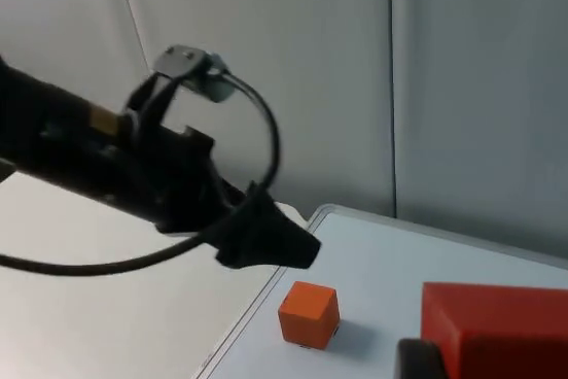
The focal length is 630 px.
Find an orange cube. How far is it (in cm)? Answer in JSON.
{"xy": [310, 317], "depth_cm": 66.8}
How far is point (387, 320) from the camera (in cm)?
72.5
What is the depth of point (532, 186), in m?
0.76
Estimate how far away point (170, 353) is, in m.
0.73
